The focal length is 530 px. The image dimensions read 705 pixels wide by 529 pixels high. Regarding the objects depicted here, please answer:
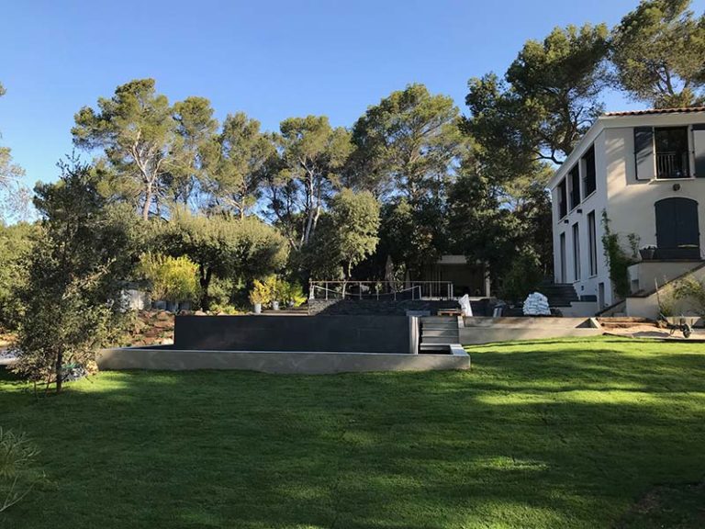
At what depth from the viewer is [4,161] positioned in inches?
738

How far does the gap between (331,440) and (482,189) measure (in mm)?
30667

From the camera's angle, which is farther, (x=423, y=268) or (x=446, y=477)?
(x=423, y=268)

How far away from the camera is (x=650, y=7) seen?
840 inches

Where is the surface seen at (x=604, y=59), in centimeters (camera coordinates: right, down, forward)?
(1088, -886, 2270)

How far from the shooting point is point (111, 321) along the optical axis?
747 centimetres

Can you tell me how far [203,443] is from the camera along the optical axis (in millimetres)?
4766

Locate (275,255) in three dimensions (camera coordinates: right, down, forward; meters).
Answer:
(-3.64, -0.41, 25.00)

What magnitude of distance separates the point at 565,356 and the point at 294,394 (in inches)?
169

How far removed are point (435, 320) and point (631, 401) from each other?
7.76 metres

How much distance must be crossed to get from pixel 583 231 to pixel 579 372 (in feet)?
47.2

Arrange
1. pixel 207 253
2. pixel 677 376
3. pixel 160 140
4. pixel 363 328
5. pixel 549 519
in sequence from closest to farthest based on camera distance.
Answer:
pixel 549 519
pixel 677 376
pixel 363 328
pixel 207 253
pixel 160 140

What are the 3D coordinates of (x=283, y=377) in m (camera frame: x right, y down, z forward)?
(-1.01, 1.64, 7.68)

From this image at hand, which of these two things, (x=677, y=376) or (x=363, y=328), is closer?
(x=677, y=376)

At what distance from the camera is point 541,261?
109ft

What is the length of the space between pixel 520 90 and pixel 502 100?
85 cm

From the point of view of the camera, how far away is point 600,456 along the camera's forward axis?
4.18 metres

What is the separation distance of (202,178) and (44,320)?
1306 inches

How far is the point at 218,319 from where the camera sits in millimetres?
9766

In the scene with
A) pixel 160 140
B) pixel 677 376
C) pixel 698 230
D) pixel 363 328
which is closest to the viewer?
pixel 677 376

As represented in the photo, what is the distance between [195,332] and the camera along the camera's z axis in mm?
9773

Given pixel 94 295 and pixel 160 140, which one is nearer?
pixel 94 295

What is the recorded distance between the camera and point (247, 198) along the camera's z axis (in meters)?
40.1
